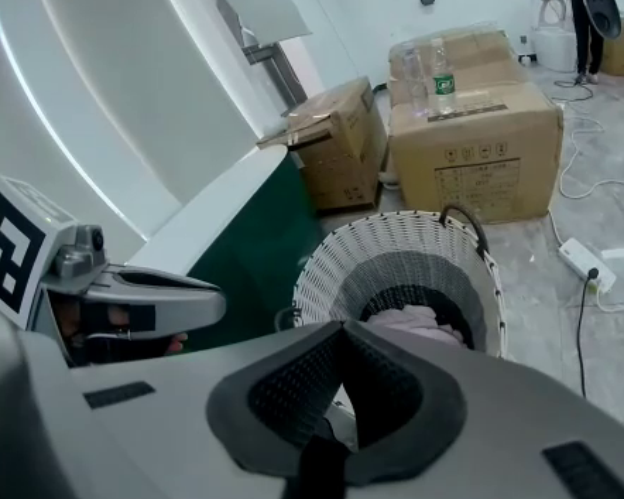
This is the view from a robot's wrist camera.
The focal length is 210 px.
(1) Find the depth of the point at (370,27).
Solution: Approximately 69.1 inches.
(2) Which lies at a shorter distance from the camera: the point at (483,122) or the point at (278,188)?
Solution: The point at (483,122).
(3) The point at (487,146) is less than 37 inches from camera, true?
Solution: Yes.
